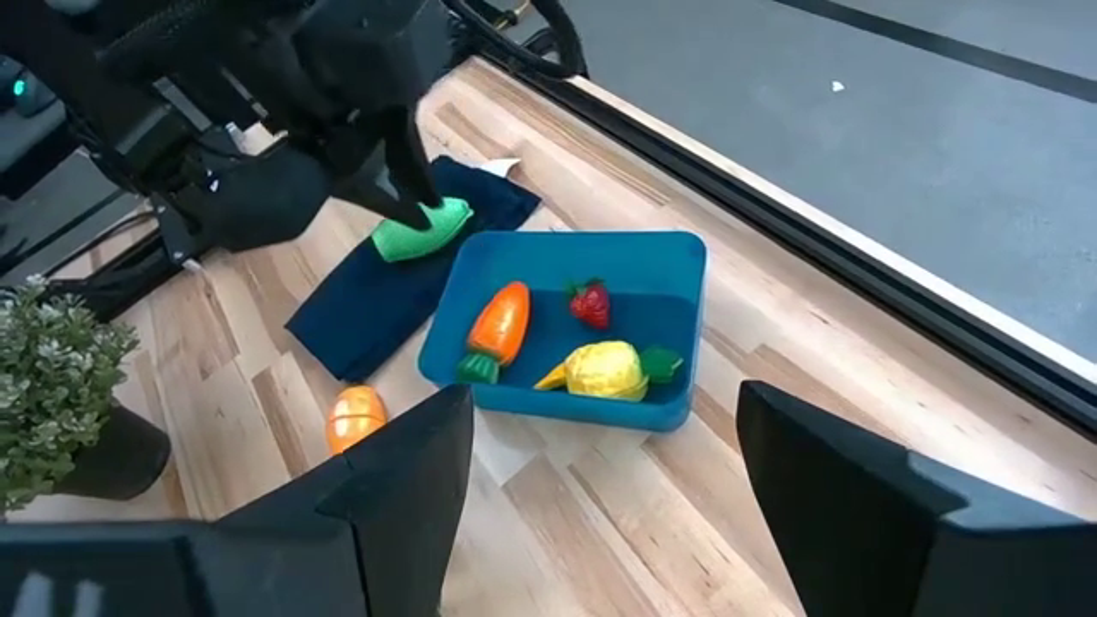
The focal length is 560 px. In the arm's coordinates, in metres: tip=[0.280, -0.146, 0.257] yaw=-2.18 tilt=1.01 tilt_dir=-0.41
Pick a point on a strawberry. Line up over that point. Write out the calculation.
Strawberry: at (588, 305)
Spot straight below the gripper: (716, 601)
Gap right in the picture ≈ -0.060 m
Gap up in the picture ≈ 0.194 m
Picture right, in the arm's axes = (cos(yaw), sin(yaw)) = (cos(-2.18), sin(-2.18)) = (-0.572, -0.820)
Picture up, in the arm's axes = (-sin(yaw), cos(yaw)) = (0.820, -0.572)
Move = gap right * picture right + gap up * picture up = -0.060 * (-0.572, -0.820) + 0.194 * (0.820, -0.572) = (0.193, -0.062) m
Goal = tip + move = (0.280, -0.146) + (0.193, -0.062) = (0.473, -0.208) m
Length of the move = sqrt(0.193^2 + (-0.062)^2) = 0.203 m
Lined up to begin with (within 0.02 m)? 0.203 >= 0.02, so no
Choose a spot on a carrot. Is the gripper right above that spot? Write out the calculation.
Carrot: at (497, 335)
Spot straight below the gripper: (716, 601)
Gap right in the picture ≈ -0.128 m
Gap up in the picture ≈ 0.176 m
Picture right, in the arm's axes = (cos(yaw), sin(yaw)) = (cos(-2.18), sin(-2.18)) = (-0.572, -0.820)
Picture up, in the arm's axes = (-sin(yaw), cos(yaw)) = (0.820, -0.572)
Move = gap right * picture right + gap up * picture up = -0.128 * (-0.572, -0.820) + 0.176 * (0.820, -0.572) = (0.218, 0.004) m
Goal = tip + move = (0.280, -0.146) + (0.218, 0.004) = (0.498, -0.142) m
Length of the move = sqrt(0.218^2 + 0.004^2) = 0.218 m
Lined up (within 0.02 m)? 0.218 >= 0.02, so no
